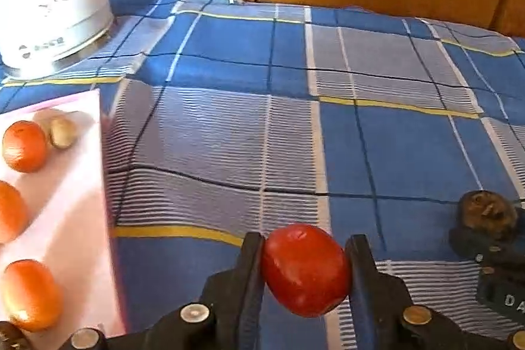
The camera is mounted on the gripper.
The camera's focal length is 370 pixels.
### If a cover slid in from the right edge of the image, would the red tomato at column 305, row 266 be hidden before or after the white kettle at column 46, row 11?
before

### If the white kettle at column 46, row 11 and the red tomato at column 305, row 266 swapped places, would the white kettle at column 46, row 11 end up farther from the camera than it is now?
no

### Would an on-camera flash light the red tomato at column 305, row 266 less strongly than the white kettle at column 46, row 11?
no

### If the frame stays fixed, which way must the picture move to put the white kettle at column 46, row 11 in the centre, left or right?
right

